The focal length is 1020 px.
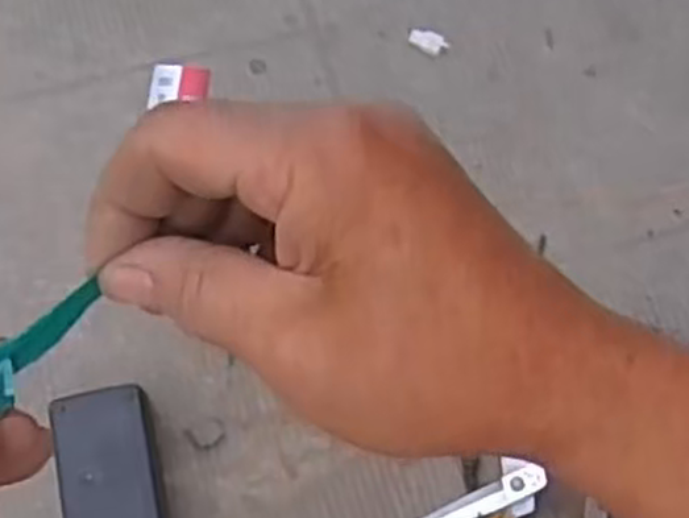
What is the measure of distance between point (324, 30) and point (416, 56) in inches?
3.44

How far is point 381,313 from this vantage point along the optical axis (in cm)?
22.0

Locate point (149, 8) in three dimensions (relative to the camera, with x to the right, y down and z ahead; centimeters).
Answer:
(-17.8, -23.0, 96.0)

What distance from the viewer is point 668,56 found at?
3.114 feet

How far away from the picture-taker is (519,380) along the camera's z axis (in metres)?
0.222

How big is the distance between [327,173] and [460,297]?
0.129ft

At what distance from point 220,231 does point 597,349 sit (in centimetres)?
10.1

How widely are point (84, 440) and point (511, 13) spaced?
0.552 meters

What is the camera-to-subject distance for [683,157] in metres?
0.897

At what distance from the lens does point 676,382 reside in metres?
0.227

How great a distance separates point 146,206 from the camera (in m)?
0.245

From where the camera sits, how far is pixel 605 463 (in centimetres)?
22.7

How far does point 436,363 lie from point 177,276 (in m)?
0.070

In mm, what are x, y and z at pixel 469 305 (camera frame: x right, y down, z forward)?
(27, 10, 221)

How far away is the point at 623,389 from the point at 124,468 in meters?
0.560

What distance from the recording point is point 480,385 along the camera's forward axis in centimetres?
22.2

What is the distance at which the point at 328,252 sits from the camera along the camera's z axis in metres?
0.225

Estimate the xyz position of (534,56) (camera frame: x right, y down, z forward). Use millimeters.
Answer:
(178, -189, 956)
